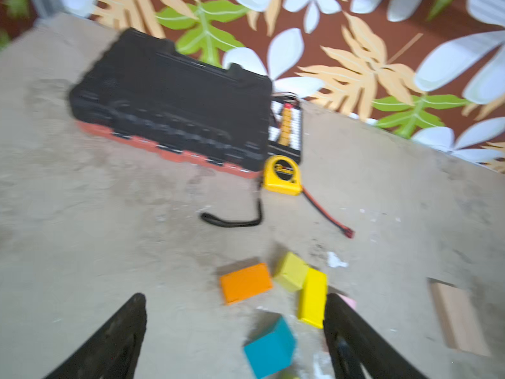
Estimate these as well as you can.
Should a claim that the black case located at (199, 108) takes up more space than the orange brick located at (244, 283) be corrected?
no
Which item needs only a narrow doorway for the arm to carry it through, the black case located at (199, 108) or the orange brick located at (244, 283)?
the orange brick
